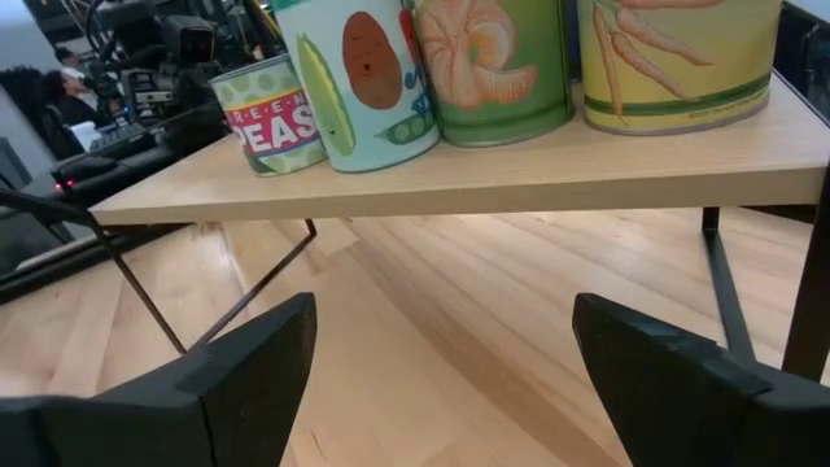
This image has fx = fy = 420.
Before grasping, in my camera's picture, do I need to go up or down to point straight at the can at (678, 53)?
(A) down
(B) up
B
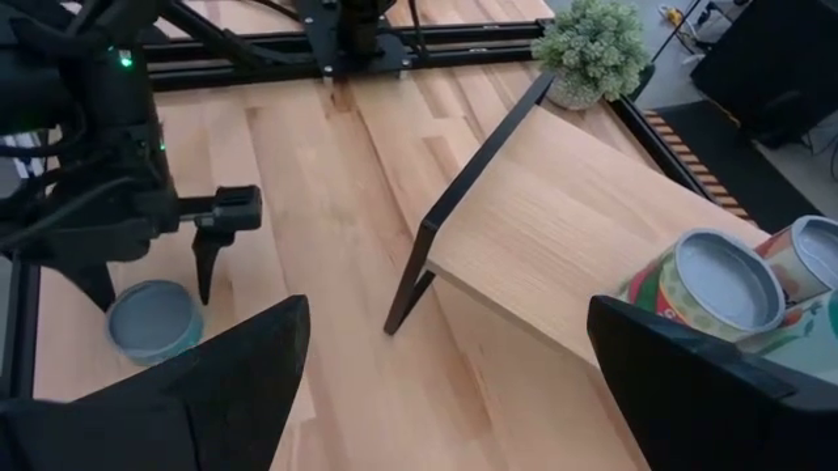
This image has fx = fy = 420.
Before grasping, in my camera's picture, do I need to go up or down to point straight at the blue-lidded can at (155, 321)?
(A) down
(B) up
A
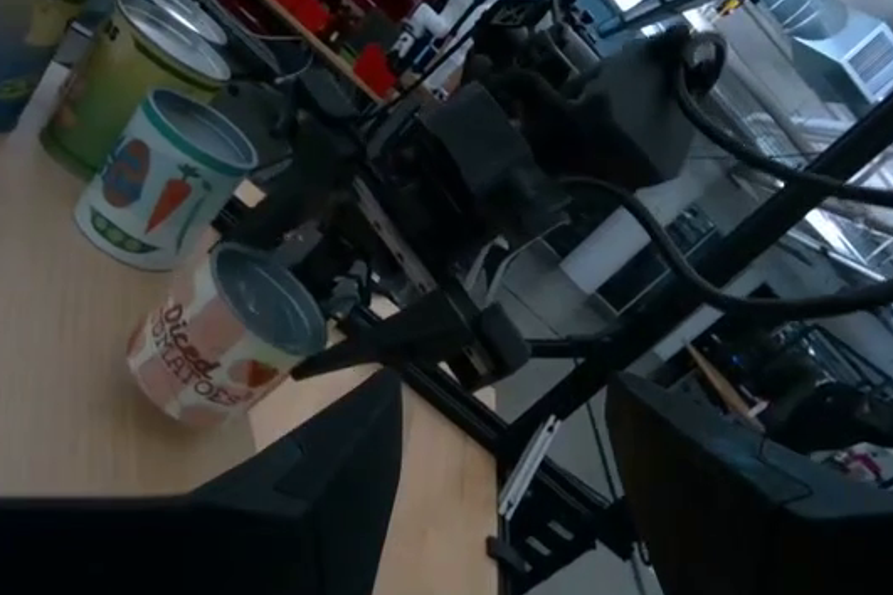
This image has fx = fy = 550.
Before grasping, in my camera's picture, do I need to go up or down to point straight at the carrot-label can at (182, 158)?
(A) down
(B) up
B
